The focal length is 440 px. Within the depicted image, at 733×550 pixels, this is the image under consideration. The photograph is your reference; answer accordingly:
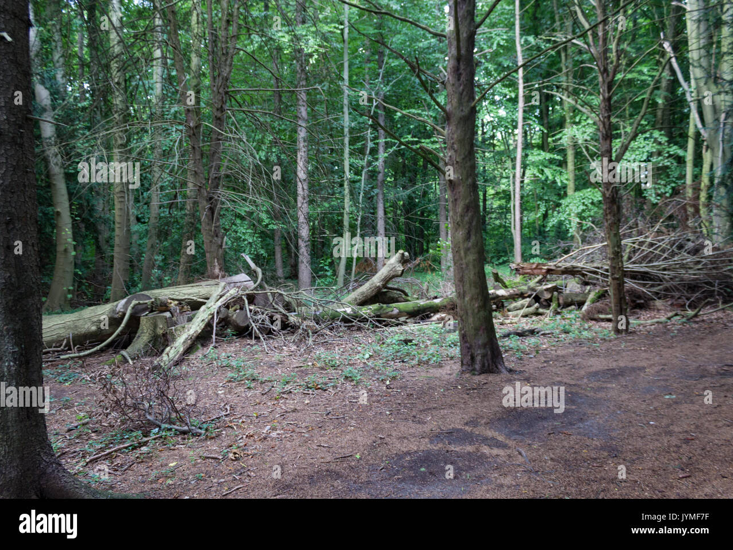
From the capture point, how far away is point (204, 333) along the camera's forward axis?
27.9ft

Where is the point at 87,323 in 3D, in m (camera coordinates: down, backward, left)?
(0.91, -8.21, 5.27)

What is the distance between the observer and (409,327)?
1023cm

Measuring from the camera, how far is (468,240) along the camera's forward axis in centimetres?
595

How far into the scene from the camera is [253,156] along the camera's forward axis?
8.42 metres

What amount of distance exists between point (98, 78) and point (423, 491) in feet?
24.1

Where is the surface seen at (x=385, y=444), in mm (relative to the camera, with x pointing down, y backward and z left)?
(1594, -4114, -178)

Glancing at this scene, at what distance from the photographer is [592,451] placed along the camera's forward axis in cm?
365

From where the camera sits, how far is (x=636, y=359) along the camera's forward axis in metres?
6.47

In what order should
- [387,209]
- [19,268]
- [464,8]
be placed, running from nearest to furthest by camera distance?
[19,268] < [464,8] < [387,209]

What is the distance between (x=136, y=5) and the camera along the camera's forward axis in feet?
28.4

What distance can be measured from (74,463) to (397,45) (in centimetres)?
1915

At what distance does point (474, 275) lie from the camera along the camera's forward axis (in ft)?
19.7

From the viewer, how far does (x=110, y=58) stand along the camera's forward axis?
5648mm

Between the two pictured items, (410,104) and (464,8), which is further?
(410,104)

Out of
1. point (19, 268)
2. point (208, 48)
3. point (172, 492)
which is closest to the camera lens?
point (19, 268)

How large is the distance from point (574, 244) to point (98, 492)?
12478mm

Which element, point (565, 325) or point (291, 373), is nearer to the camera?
point (291, 373)

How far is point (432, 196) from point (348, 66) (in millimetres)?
9604

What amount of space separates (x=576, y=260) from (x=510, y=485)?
32.3 ft

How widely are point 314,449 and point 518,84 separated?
62.6ft

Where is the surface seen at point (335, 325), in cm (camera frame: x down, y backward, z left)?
(111, -950, 68)
